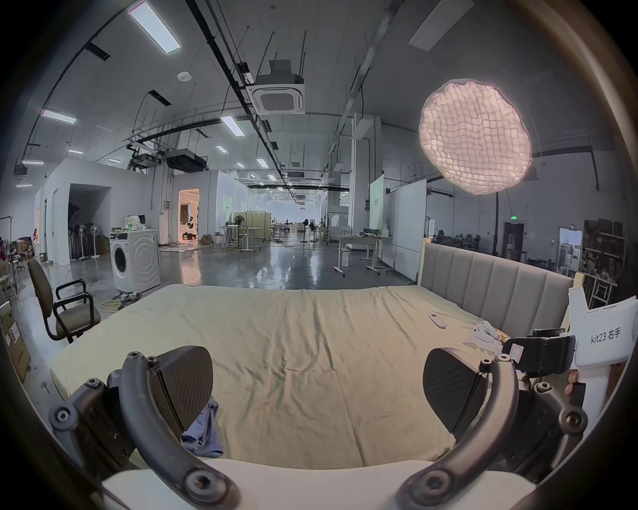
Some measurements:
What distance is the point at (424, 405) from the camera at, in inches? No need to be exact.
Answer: around 14 in
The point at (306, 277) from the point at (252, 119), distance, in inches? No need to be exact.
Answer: around 162 in
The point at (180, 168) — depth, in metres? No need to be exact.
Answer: around 5.39 m
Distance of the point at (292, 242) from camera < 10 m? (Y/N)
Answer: Y
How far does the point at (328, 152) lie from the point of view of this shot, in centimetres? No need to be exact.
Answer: around 723 cm
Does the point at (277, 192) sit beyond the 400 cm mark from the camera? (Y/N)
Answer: Y
